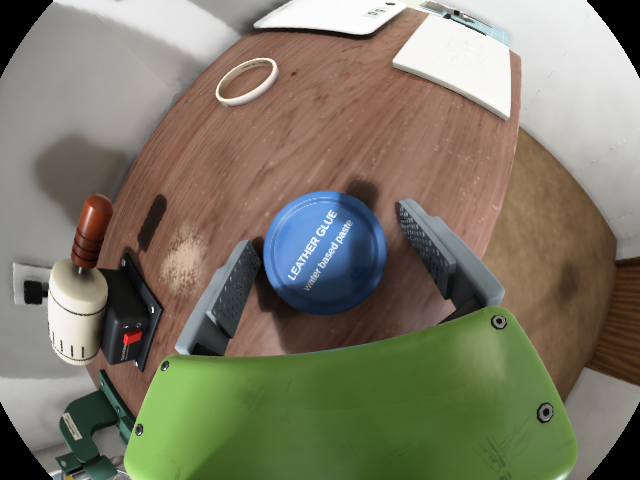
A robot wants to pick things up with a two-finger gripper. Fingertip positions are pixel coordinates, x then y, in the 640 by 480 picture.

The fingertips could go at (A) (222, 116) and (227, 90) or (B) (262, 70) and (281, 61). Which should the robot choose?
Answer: B

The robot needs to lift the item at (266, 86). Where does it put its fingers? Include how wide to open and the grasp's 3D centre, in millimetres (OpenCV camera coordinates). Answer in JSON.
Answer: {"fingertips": [[217, 102], [279, 65]], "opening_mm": 90, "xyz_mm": [-90, -196, 209]}

